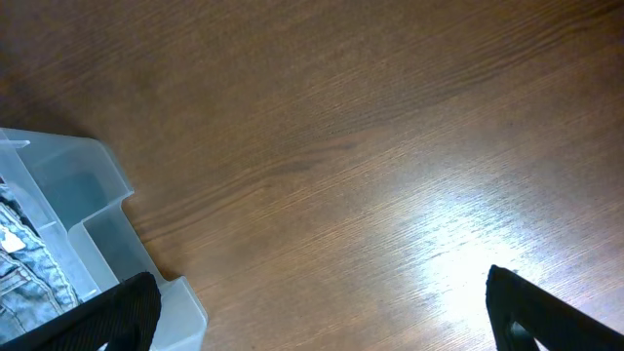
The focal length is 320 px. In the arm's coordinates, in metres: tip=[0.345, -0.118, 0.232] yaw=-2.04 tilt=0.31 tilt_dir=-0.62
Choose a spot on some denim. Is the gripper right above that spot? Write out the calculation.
Denim: pixel (37, 293)
Spot straight below the gripper: (299, 180)
Gap right in the picture ≈ -0.234 m
Gap up in the picture ≈ -0.095 m
Picture right, in the arm's axes = (cos(yaw), sin(yaw)) = (cos(-2.04), sin(-2.04)) = (-0.452, -0.892)
Picture up, in the arm's axes = (-sin(yaw), cos(yaw)) = (0.892, -0.452)
Move = gap right * picture right + gap up * picture up = -0.234 * (-0.452, -0.892) + (-0.095) * (0.892, -0.452) = (0.021, 0.252) m
New position = tip + move = (0.345, -0.118) + (0.021, 0.252) = (0.366, 0.134) m
Distance to move = sqrt(0.021^2 + 0.252^2) = 0.253 m
Lined up (within 0.02 m)? 0.253 >= 0.02, so no
